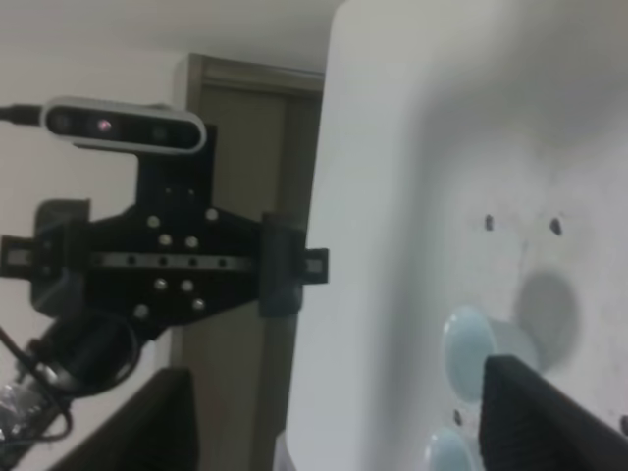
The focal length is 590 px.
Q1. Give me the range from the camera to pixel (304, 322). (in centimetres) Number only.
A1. 83

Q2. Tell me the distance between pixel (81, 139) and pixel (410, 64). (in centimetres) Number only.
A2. 39

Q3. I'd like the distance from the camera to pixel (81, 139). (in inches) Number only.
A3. 10

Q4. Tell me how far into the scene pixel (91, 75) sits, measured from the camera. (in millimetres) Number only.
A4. 972

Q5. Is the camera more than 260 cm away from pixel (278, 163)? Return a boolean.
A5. False

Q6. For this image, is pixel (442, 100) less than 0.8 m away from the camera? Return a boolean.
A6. True

